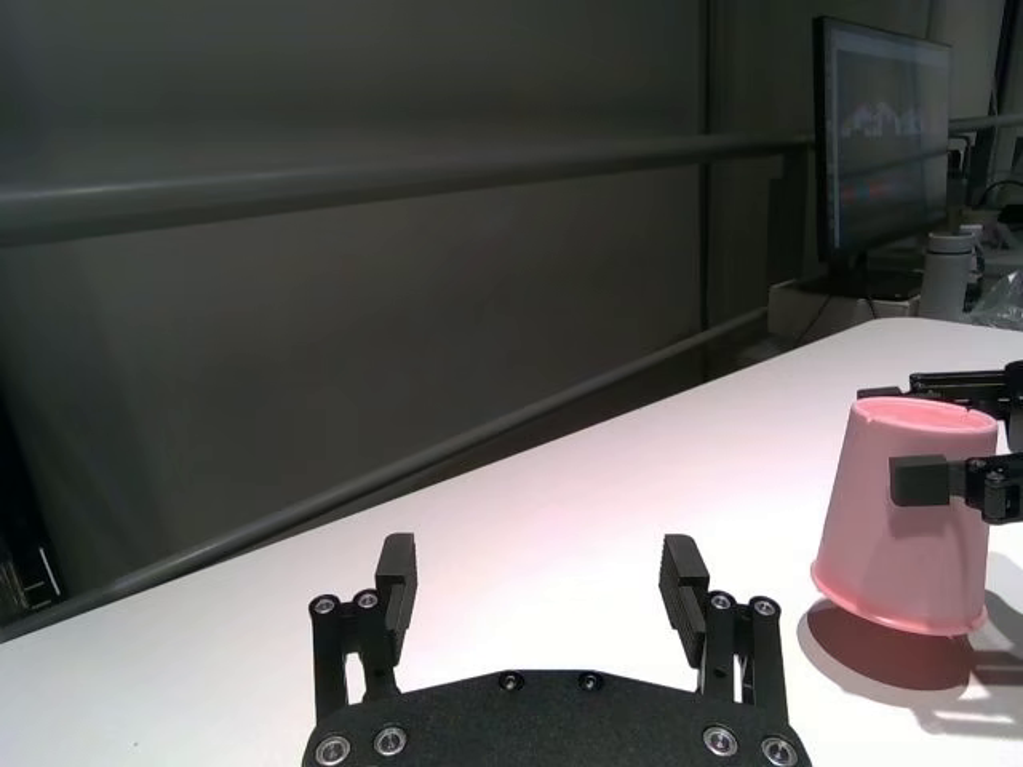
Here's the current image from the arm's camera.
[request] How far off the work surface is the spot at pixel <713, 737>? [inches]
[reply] Approx. 5.6 inches
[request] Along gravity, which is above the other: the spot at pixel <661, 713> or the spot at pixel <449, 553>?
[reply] The spot at pixel <661, 713>
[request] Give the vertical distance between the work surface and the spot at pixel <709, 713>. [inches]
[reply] Approx. 5.6 inches
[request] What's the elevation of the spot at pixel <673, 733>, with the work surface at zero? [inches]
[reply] Approx. 5.6 inches
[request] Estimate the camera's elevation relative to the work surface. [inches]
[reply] Approx. 9.1 inches
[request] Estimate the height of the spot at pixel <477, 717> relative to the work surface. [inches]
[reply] Approx. 5.7 inches
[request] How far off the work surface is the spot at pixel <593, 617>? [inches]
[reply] Approx. 0.0 inches
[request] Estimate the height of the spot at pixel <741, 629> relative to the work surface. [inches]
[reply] Approx. 5.0 inches
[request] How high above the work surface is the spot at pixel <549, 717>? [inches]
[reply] Approx. 5.7 inches
